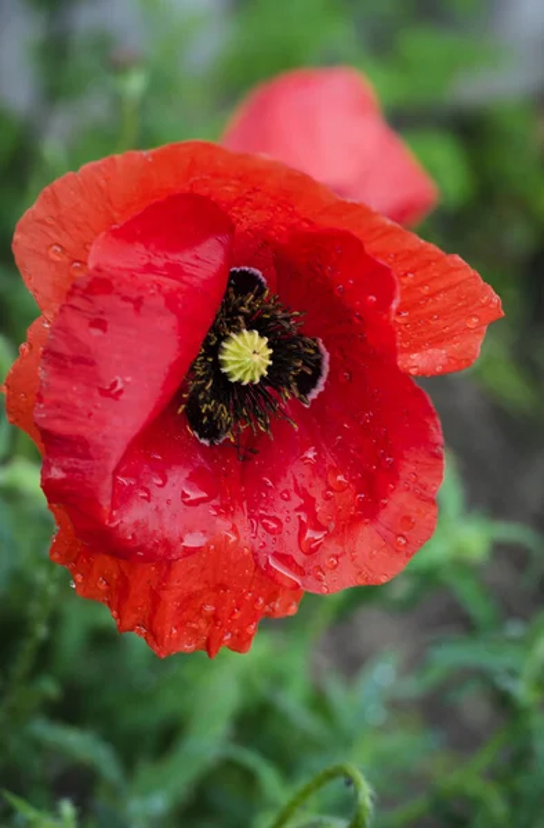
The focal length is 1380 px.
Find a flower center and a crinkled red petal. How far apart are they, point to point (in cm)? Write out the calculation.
Flower center: pixel (251, 363), depth ≈ 20.7 cm
Crinkled red petal: pixel (267, 217), depth ≈ 19.7 cm
Offset across the image ≈ 2.1 cm
Depth offset = 20.7 − 19.7 = 1.0 cm
Straight-line distance = √(offset across the image² + depth offset²) = √(2.1² + 1.0²) = 2.3 cm
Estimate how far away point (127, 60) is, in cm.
30.3
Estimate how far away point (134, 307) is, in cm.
18.1
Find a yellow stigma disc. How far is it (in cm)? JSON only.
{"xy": [245, 356], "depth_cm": 20.7}
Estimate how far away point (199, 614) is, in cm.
20.2
